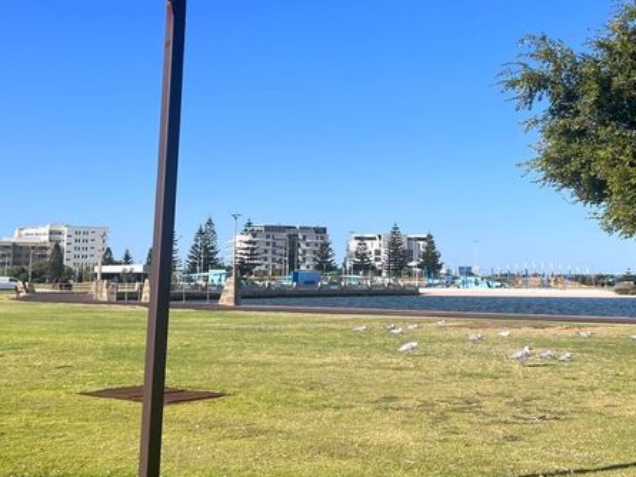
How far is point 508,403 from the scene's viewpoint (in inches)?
431

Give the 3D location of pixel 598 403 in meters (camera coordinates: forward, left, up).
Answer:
(11.14, -3.81, -2.24)

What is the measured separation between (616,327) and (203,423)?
81.0ft

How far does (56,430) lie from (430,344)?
43.2 ft

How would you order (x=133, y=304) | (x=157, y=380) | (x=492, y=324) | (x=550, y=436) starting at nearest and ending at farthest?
(x=157, y=380)
(x=550, y=436)
(x=492, y=324)
(x=133, y=304)

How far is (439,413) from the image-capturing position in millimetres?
10125

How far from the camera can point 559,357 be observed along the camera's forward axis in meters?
16.6

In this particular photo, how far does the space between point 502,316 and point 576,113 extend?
1746 centimetres

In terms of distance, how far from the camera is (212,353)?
17.9 meters

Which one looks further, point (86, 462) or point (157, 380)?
point (86, 462)

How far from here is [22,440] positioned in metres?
8.24

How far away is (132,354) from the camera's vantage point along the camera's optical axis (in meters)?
17.3

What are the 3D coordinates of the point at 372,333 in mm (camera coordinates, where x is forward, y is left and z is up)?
(25213, -1668, -2905)

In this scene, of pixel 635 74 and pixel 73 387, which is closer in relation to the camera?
pixel 73 387

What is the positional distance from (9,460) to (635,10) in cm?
2049

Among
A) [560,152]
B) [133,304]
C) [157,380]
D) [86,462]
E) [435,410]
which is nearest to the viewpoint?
[157,380]

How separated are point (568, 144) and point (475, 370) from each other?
33.0 feet

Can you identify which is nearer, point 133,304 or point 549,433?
point 549,433

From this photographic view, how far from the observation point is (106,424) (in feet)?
29.9

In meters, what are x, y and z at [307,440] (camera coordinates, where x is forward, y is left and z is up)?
(8.37, 0.10, -2.04)

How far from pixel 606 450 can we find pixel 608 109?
1604 centimetres

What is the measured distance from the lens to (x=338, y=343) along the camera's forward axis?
21072 mm

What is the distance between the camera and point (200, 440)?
328 inches
